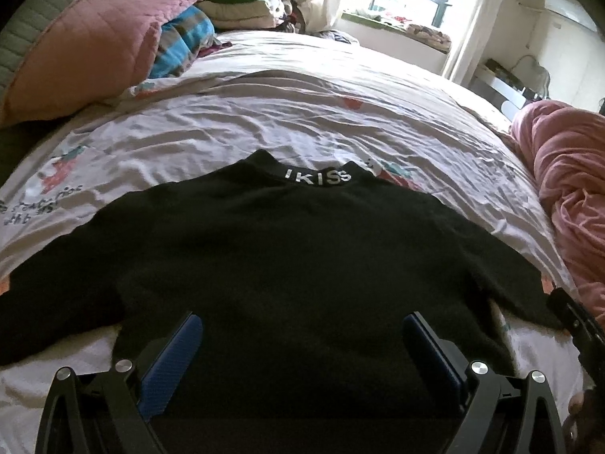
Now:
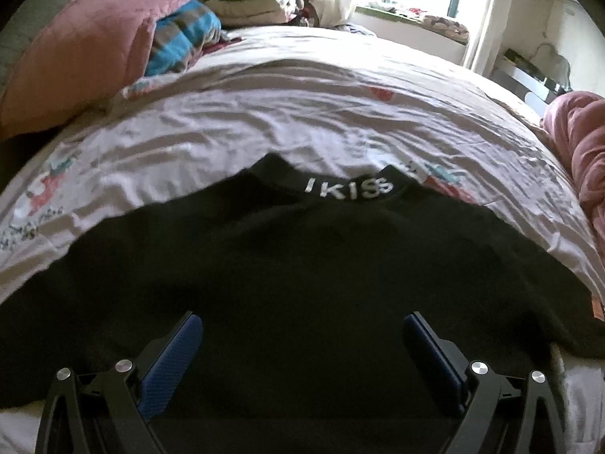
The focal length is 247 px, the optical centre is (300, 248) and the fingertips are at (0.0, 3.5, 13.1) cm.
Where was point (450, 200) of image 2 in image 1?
[400, 188]
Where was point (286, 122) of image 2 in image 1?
[271, 126]
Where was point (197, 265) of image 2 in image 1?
[205, 225]
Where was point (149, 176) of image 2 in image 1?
[161, 163]
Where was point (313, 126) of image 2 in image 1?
[292, 129]
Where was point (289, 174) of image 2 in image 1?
[274, 165]
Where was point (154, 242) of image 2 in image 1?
[171, 210]
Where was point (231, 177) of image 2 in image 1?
[230, 166]
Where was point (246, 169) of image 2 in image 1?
[241, 160]
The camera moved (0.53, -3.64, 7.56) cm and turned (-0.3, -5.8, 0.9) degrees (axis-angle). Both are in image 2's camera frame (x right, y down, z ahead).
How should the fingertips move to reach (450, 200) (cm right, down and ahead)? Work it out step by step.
Match in image 1: (400, 188)
Lens distortion: too large to triangulate
Depth ≈ 23.6 cm
Right of the camera ≈ 16.8 cm
Down from the camera ≈ -5.4 cm
From the fingertips = (right, down, depth) − fingertips = (16.8, -5.4, 23.6) − (0.0, 3.5, 13.1) = (16.8, -8.9, 10.5) cm
If I closed now, would that point be between the fingertips? no
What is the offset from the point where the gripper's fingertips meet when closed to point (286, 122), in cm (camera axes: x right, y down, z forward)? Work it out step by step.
Match in image 1: (271, 126)
Lens distortion: too large to triangulate
Depth ≈ 29.6 cm
Right of the camera ≈ -1.9 cm
Down from the camera ≈ -16.6 cm
From the fingertips = (right, down, depth) − fingertips = (-1.9, -16.6, 29.6) − (0.0, 3.5, 13.1) = (-1.9, -20.1, 16.5) cm
If I closed now, would that point be between the fingertips? no
